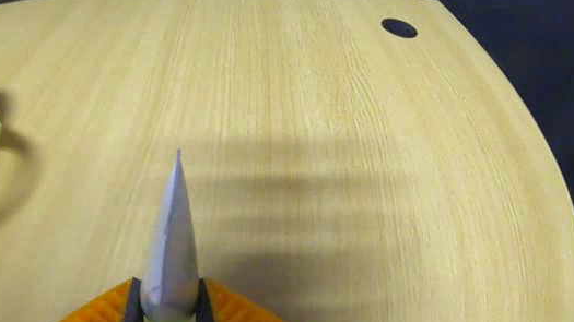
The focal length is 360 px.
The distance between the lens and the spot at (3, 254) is twenty-one centimetres.
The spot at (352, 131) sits thirty-five centimetres from the camera.
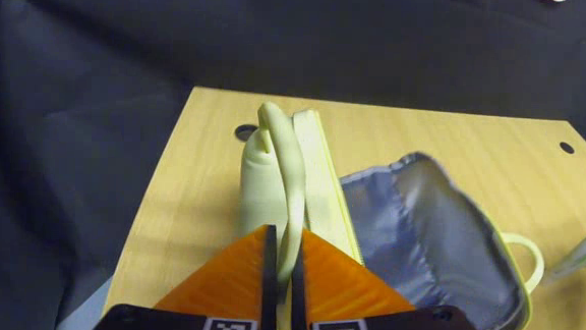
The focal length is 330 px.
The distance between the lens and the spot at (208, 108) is sixty-five centimetres.
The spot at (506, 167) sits sixty-three centimetres from the camera.
